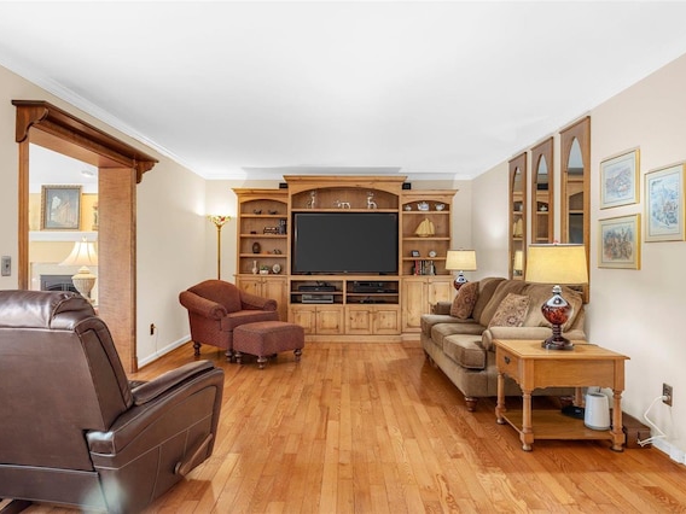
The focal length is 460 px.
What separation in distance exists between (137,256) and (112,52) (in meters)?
2.36

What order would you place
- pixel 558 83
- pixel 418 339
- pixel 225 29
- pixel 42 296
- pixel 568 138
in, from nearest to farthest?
pixel 42 296, pixel 225 29, pixel 558 83, pixel 568 138, pixel 418 339

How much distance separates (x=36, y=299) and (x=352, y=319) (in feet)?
16.4

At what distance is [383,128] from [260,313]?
2683 mm

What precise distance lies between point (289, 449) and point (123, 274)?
267 centimetres

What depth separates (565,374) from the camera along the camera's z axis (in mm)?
2880

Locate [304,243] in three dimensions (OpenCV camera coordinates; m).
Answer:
(-0.55, -0.20, 6.65)

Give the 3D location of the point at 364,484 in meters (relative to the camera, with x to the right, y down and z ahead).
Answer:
(0.11, 1.21, 2.45)

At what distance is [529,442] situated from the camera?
2.89m

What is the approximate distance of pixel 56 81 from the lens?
334 centimetres

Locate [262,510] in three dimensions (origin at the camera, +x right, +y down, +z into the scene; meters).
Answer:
(-0.38, 1.20, 2.18)

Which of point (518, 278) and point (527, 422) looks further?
point (518, 278)

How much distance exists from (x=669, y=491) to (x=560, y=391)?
124 cm

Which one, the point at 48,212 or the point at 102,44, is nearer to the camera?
the point at 102,44

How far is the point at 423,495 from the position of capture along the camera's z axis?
2.34 metres

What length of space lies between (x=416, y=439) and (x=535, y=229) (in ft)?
8.60

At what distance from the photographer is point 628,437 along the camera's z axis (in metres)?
2.94

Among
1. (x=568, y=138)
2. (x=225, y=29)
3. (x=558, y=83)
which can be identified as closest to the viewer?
(x=225, y=29)

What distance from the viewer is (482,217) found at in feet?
21.6

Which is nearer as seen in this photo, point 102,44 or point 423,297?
point 102,44

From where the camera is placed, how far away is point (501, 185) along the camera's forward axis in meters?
5.84

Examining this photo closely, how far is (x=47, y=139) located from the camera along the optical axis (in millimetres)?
3432

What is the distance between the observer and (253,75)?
3216 mm
